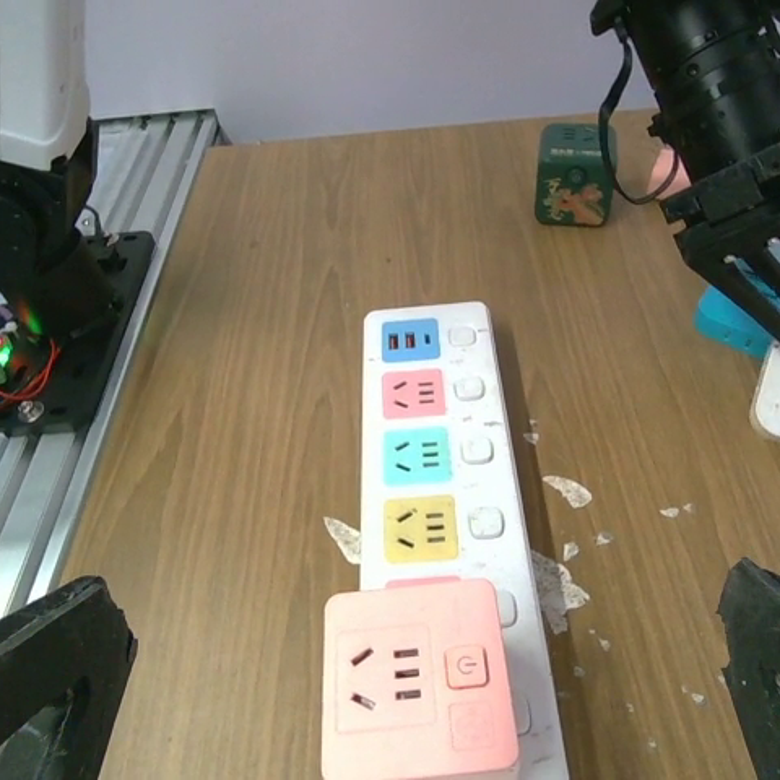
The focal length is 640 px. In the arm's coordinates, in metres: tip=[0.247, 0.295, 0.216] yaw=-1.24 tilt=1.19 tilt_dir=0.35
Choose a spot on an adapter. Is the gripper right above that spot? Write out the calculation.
Adapter: at (416, 706)
Spot straight below the gripper: (442, 775)
Gap right in the image ~ -0.007 m
Gap up in the image ~ 0.018 m
Image right, in the arm's axes = (cos(yaw), sin(yaw)) = (cos(-1.24), sin(-1.24)) = (0.325, -0.946)
Image up, in the arm's axes = (-sin(yaw), cos(yaw)) = (0.946, 0.325)
Move = gap right * image right + gap up * image up = -0.007 * (0.325, -0.946) + 0.018 * (0.946, 0.325) = (0.015, 0.012) m
Target = tip + move = (0.247, 0.295) + (0.015, 0.012) = (0.262, 0.307) m
Distance to move = sqrt(0.015**2 + 0.012**2) = 0.019 m
Lined up (within 0.02 m)? 0.019 < 0.02, so yes
